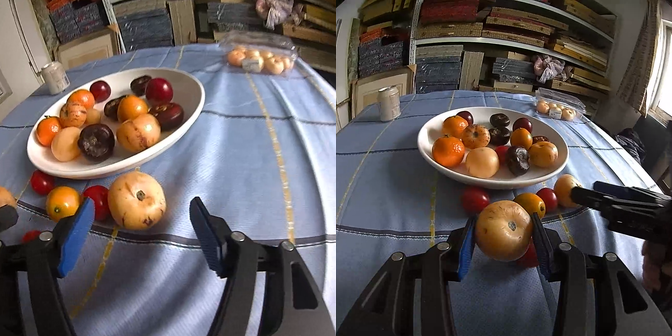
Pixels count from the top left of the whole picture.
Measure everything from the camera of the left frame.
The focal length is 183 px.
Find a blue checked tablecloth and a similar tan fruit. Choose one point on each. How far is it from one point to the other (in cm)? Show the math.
Blue checked tablecloth: at (278, 167), depth ≈ 14.7 cm
Similar tan fruit: at (137, 200), depth ≈ 12.9 cm
Difference across the image ≈ 14.3 cm
Depth difference = 14.7 - 12.9 = 1.8 cm
Straight-line distance = √(difference across the image² + depth difference²) = √(14.3² + 1.8²) = 14.4 cm
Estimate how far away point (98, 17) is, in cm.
114.2
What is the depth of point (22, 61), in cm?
112.5
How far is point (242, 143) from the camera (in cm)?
18.1
